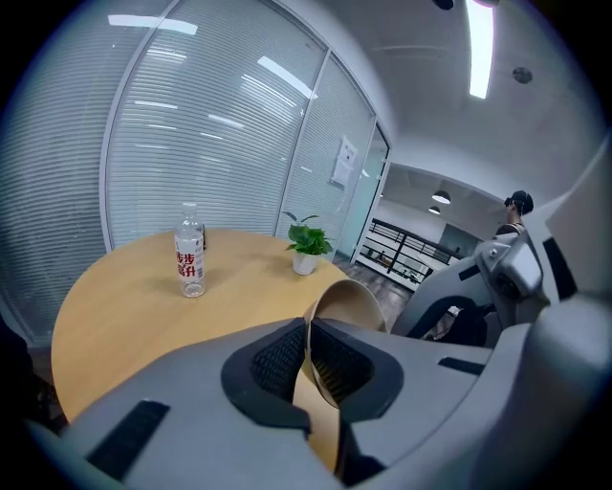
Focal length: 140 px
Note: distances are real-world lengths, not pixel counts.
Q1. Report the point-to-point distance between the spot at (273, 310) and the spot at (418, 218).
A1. About 423.0 centimetres

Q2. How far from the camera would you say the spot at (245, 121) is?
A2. About 63.7 centimetres

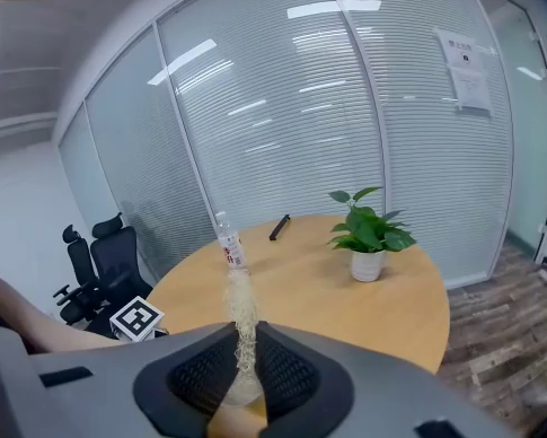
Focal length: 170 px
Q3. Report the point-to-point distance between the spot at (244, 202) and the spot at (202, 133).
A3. About 50.8 centimetres

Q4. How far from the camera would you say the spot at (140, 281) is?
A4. About 93.3 centimetres

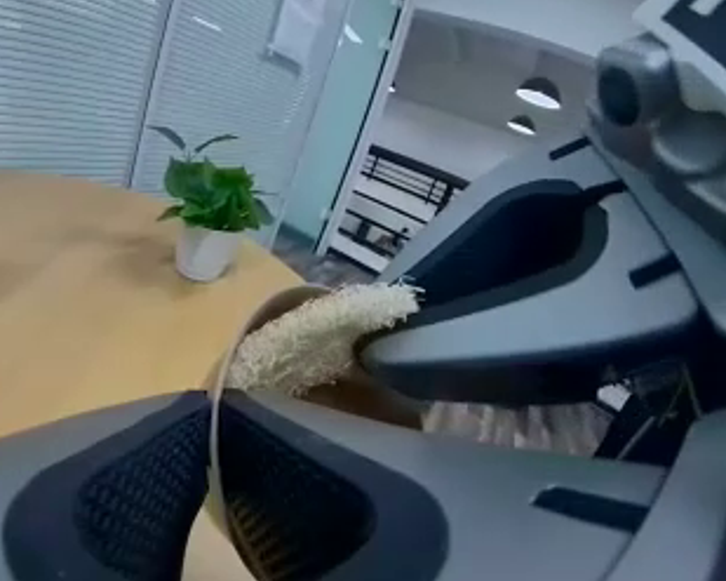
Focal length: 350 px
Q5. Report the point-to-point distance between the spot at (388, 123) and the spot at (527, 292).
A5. About 438.7 centimetres

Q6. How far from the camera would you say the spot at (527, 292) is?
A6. About 11.0 centimetres

